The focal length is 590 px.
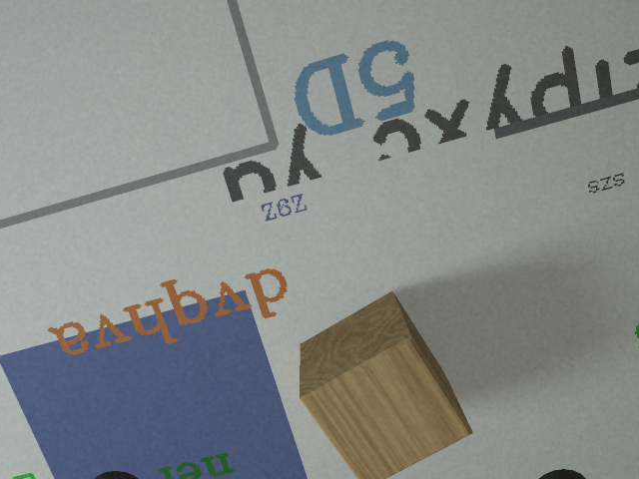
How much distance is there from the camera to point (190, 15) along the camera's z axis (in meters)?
0.223

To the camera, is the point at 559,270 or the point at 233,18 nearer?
the point at 233,18

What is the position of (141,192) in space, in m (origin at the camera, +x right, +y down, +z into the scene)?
(-0.074, -0.020, 0.241)

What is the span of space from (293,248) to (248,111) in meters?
0.060

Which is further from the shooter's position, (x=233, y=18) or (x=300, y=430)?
(x=300, y=430)

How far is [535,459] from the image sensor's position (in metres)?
0.282

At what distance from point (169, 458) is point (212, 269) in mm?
98

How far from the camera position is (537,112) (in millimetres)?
237

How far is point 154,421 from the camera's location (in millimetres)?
271

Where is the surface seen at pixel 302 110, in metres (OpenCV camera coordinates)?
(-0.007, -0.051, 0.234)

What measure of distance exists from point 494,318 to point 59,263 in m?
0.191

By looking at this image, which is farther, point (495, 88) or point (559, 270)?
point (559, 270)

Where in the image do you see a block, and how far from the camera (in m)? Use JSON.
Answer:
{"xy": [379, 391], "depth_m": 0.216}

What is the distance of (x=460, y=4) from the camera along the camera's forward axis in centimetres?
22.5

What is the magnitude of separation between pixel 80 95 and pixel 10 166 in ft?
0.139

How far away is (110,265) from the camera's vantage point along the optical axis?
0.818 feet

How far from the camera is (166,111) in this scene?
0.232m

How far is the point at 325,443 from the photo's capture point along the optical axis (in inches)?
10.89
